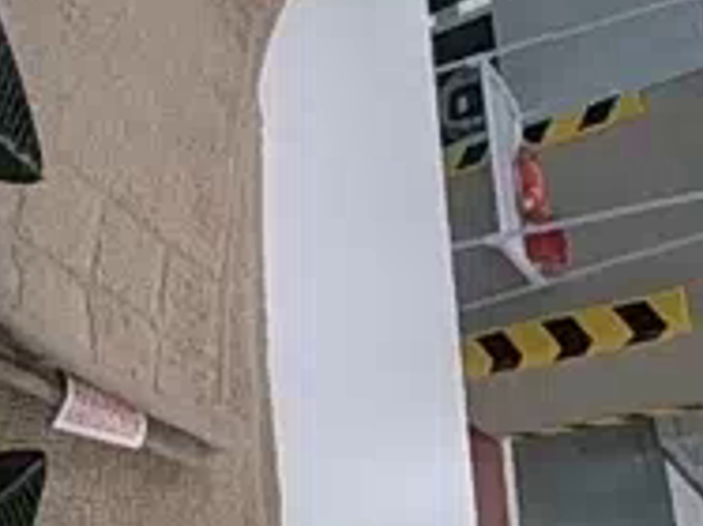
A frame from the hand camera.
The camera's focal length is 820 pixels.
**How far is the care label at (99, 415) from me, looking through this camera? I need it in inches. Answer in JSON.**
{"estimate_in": 8.5}

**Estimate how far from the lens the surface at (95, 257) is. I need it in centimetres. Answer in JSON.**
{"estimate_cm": 23.5}

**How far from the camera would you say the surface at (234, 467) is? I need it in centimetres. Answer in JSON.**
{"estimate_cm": 27.6}

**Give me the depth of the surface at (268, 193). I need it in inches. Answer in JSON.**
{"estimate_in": 14.3}

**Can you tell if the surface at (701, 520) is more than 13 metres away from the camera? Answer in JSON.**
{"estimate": false}

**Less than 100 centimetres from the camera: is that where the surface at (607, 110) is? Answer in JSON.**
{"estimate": false}

